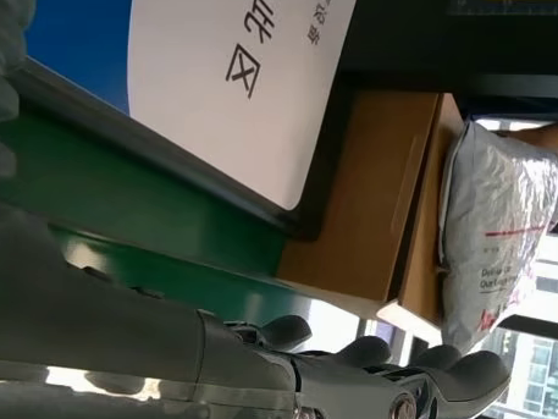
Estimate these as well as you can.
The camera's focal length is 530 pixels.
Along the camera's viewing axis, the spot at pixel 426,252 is 48cm out.
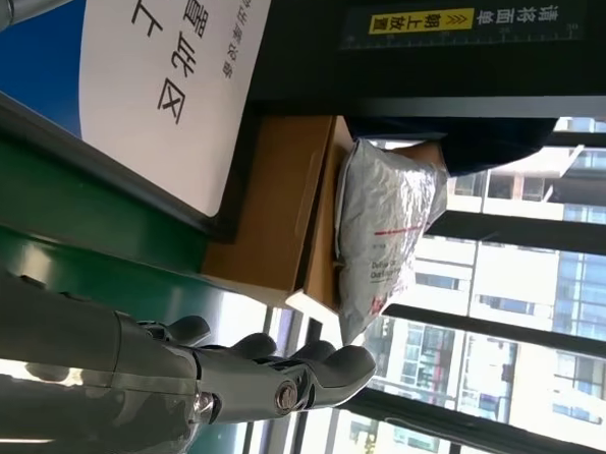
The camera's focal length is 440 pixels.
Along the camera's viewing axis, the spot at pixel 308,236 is 48cm out.
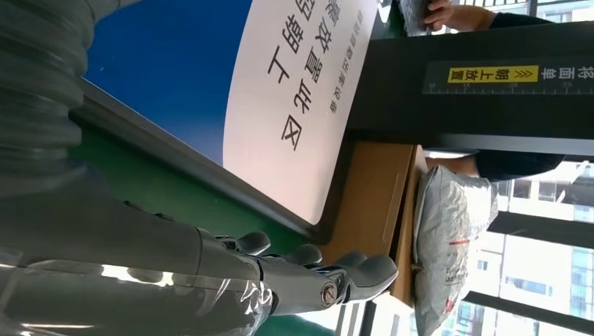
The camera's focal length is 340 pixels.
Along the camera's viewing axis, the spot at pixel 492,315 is 264cm out.
